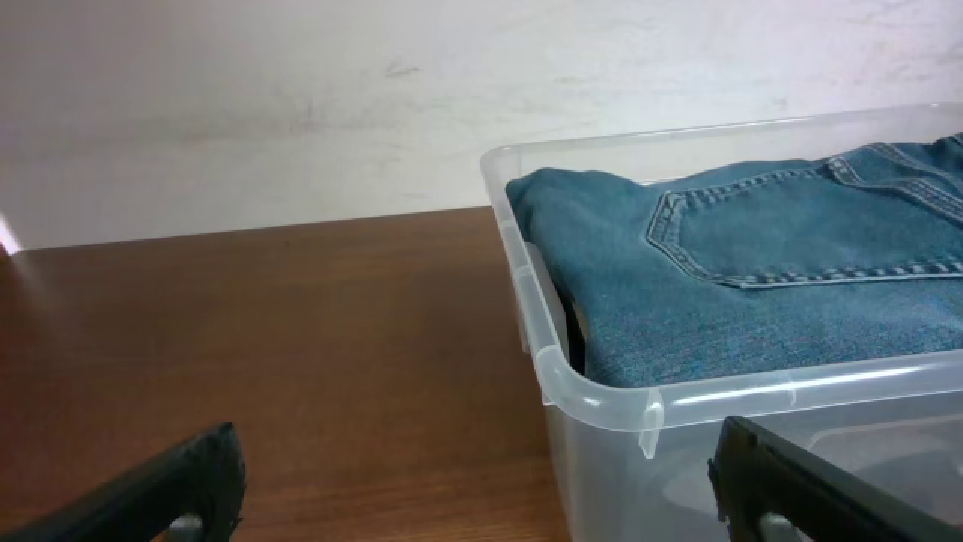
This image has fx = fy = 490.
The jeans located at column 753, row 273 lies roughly 0.20 meters from the fingertips.
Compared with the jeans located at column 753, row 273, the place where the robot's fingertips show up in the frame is lower.
